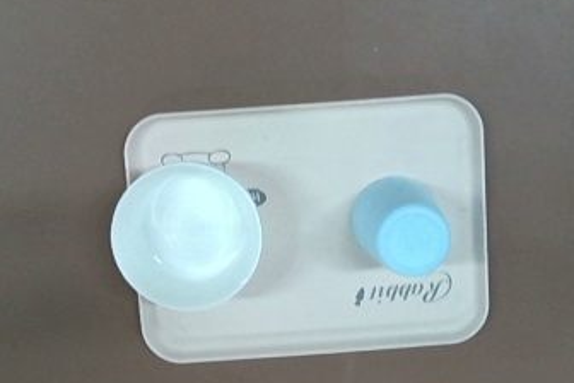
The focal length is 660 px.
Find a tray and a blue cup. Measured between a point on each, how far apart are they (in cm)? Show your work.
Tray: pixel (318, 298), depth: about 58.4 cm
Blue cup: pixel (402, 229), depth: about 46.9 cm
Gap across the image: about 8.8 cm
Depth gap = 58.4 - 46.9 = 11.5 cm
Total distance = sqrt(gap across the image^2 + depth gap^2) = sqrt(8.8^2 + 11.5^2) = 14.5 cm
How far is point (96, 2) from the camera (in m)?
0.554
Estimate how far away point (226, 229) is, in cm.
55.6
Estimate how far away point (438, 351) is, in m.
0.592
